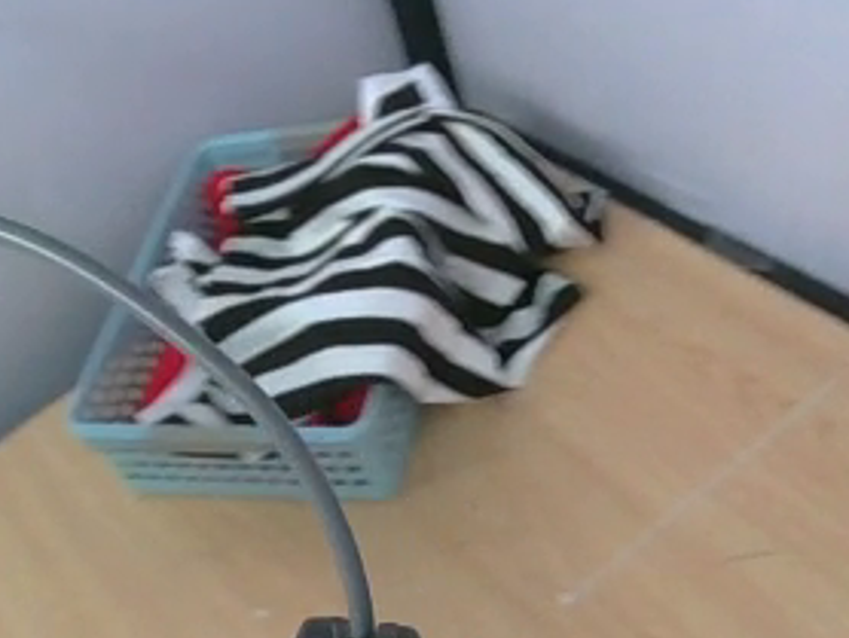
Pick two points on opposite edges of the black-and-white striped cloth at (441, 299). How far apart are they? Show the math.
Real size ≈ 22.3 cm
Endpoints: (292, 163), (524, 375)
Size in the image = sqrt((524 - 292)^2 + (375 - 163)^2) = 314 px
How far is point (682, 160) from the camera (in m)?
0.83
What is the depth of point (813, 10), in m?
0.64
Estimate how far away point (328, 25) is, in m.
0.94
